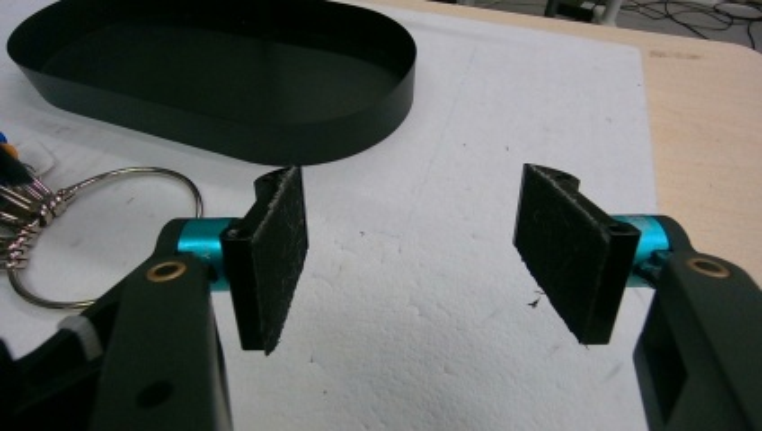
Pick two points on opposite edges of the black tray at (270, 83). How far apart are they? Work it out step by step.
Physical size: about 24.4 cm
Opposite edges: (33, 82), (412, 82)
Size in pixels = 412 - 33 = 379 px
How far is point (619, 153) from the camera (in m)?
0.231
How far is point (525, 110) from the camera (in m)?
0.259
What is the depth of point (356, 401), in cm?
14.4
